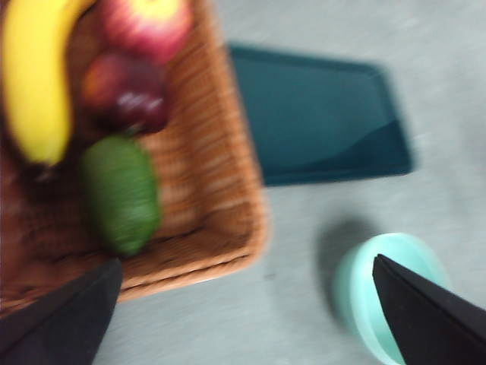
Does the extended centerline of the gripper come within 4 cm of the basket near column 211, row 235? no
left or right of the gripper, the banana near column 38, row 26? left
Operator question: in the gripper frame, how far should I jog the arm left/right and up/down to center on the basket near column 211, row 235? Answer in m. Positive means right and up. [-0.032, -0.068]
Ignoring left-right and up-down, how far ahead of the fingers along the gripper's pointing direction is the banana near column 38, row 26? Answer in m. 0.165
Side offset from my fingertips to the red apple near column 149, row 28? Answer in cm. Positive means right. -7.7
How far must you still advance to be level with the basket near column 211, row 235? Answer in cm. 14.4
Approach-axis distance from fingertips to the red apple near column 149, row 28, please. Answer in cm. 18.5
